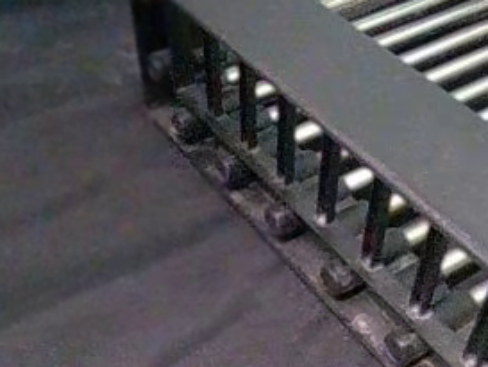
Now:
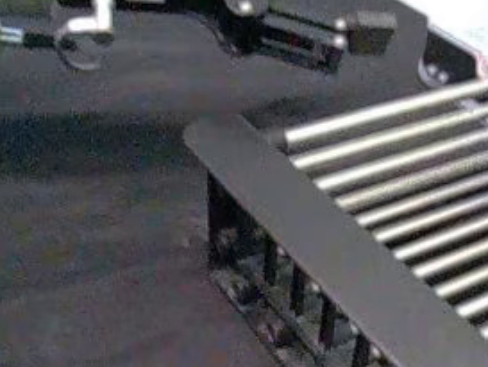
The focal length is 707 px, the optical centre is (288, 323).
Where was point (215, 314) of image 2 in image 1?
[154, 157]
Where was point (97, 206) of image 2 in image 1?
[8, 45]
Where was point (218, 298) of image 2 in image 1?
[158, 139]
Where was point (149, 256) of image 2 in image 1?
[72, 97]
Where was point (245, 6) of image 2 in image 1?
out of view
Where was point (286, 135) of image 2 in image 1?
out of view
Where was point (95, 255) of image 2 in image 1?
[7, 100]
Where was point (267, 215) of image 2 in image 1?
out of view
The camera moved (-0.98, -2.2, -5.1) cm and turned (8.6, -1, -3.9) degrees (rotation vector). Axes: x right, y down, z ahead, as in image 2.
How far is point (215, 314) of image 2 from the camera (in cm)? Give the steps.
In image 1: (154, 157)
Lens distortion: small
With the camera's turn undone = (154, 157) rotated by (-8.6, 1, 3.9) degrees = (178, 258)
Parallax in y = 258 − 314 = -56 px
Pixels from centre = 258 − 323 = -65 px
Depth = (focal length × move down − pixels from centre × move ahead) ÷ parallax = (707 × (-2.2) − (-65) × (-5.1)) ÷ (-56) = (-1555.4 − 331.5) ÷ (-56) = -1886.9 ÷ (-56) = 33.7 cm
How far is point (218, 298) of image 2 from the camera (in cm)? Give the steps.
In image 1: (158, 139)
Lens distortion: small
With the camera's turn undone = (158, 139) rotated by (-8.6, 1, 3.9) degrees = (183, 241)
Parallax in y = 241 − 298 = -57 px
Pixels from centre = 241 − 323 = -82 px
Depth = (focal length × move down − pixels from centre × move ahead) ÷ parallax = (707 × (-2.2) − (-82) × (-5.1)) ÷ (-57) = (-1555.4 − 418.2) ÷ (-57) = -1973.6 ÷ (-57) = 34.6 cm
